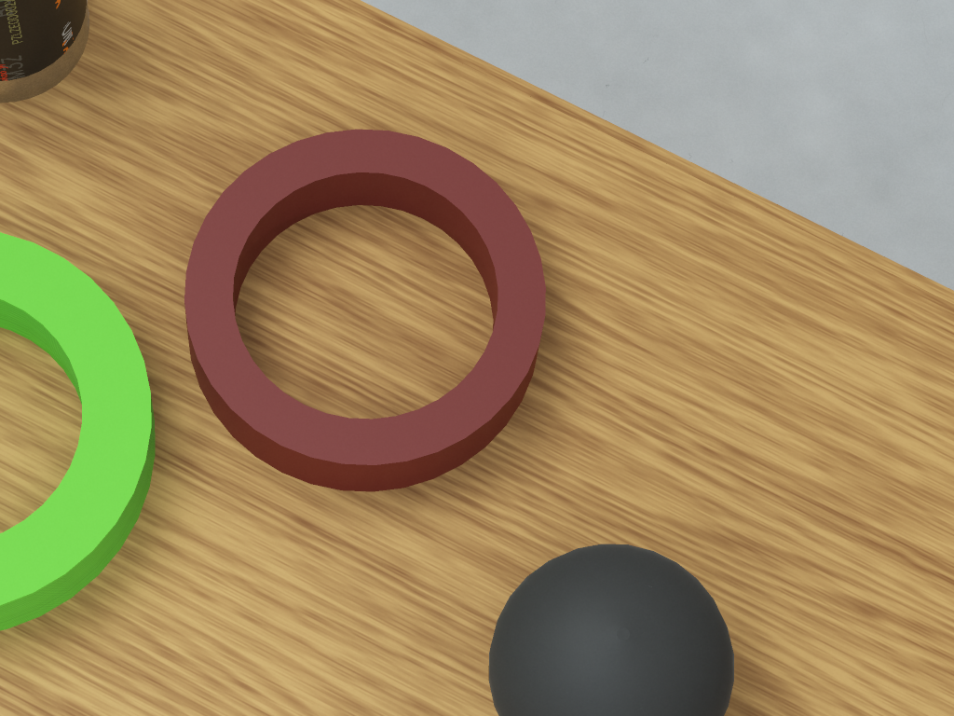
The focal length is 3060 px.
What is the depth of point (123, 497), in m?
0.850
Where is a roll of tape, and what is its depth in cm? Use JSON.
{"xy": [369, 182], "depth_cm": 89.5}
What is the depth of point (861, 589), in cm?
87.7
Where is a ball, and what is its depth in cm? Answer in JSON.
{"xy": [611, 640], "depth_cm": 79.9}
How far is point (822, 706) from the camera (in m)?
0.865
